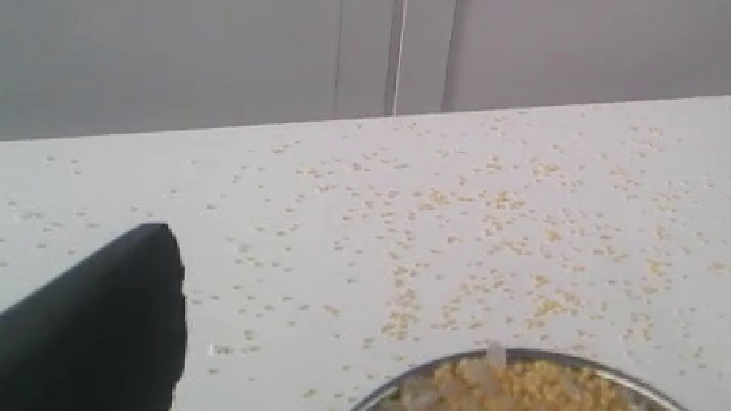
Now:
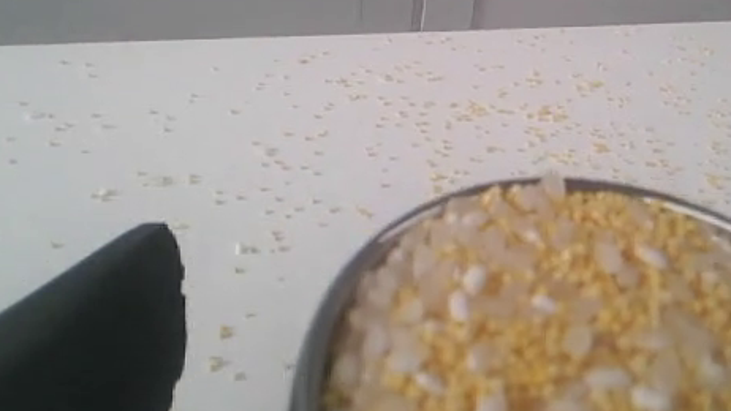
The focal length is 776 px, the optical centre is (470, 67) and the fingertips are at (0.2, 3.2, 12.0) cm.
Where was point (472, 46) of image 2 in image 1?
[436, 131]
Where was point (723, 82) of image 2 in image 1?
[671, 164]
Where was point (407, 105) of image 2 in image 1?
[373, 194]
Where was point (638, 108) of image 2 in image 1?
[589, 192]
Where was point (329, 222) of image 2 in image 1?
[298, 320]
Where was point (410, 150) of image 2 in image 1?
[374, 243]
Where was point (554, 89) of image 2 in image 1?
[512, 174]
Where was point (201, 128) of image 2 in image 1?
[179, 225]
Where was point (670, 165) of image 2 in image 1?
[616, 251]
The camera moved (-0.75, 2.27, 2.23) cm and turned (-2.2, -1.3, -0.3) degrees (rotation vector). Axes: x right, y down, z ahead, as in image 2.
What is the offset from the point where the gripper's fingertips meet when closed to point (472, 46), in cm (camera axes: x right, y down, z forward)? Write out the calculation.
Same point in image 1: (436, 131)
Lens distortion: small
Without the rotation = (436, 131) rotated by (2.2, 1.3, 0.3) degrees = (453, 101)
Parallax in y = 101 − 46 = 55 px
Pixels from centre = 101 − 67 = 34 px
Depth = (focal length × move down − pixels from centre × move ahead) / parallax = (776 × 2.27 − 34 × 2.23) / 55 = (1761.52 − 75.82) / 55 = 1685.7 / 55 = 30.6 cm
Right of the camera = (x − centre x) × depth / focal length = (472 − 470) × 30.6 / 776 = 0.1 cm
Down from the camera = (y − centre y) × depth / focal length = (46 − 67) × 30.6 / 776 = -0.8 cm
Offset = (right, down, depth) − fingertips = (0.1, -0.8, 30.6) − (0.2, 3.2, 12.0) = (-0.1, -4.0, 18.6) cm
Between the fingers? no
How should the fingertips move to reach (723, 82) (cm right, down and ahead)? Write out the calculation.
Same point in image 1: (671, 164)
Lens distortion: small
Without the rotation = (671, 164) rotated by (2.2, 1.3, 0.3) degrees = (689, 135)
Parallax in y = 135 − 82 = 53 px
Pixels from centre = 135 − 67 = 68 px
Depth = (focal length × move down − pixels from centre × move ahead) / parallax = (776 × 2.27 − 68 × 2.23) / 53 = (1761.52 − 151.64) / 53 = 1609.88 / 53 = 30.4 cm
Right of the camera = (x − centre x) × depth / focal length = (723 − 470) × 30.4 / 776 = 9.9 cm
Down from the camera = (y − centre y) × depth / focal length = (82 − 67) × 30.4 / 776 = 0.6 cm
Offset = (right, down, depth) − fingertips = (9.9, 0.6, 30.4) − (0.2, 3.2, 12.0) = (9.7, -2.6, 18.4) cm
Between the fingers? no
